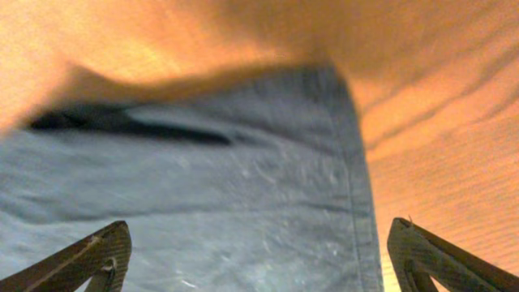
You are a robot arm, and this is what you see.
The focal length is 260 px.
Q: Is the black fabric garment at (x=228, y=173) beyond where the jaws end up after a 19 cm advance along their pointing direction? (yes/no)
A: No.
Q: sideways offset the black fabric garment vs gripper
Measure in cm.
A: 2.1 to the left
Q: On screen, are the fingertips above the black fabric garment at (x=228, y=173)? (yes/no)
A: No.
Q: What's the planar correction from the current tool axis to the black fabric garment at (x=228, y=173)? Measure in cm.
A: 2.1 to the left, 2.5 down
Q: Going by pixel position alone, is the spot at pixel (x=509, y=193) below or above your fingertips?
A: Above.
